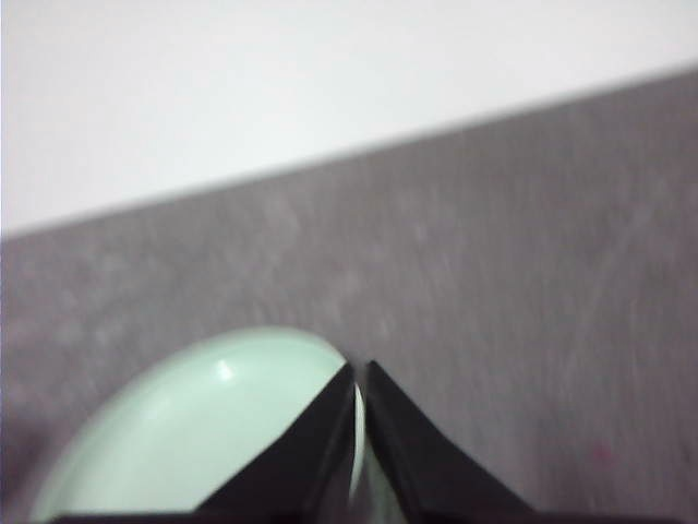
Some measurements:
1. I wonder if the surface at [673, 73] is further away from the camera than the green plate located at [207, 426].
yes
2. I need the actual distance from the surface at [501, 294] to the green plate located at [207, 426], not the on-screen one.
roughly 23.1 centimeters
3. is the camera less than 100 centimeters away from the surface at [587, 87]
yes
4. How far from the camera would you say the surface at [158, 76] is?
The surface at [158, 76] sits about 68.5 centimeters away.
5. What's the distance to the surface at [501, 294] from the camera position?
It's about 37.4 centimeters away.
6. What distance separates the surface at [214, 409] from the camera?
Looks like 34.2 centimeters.
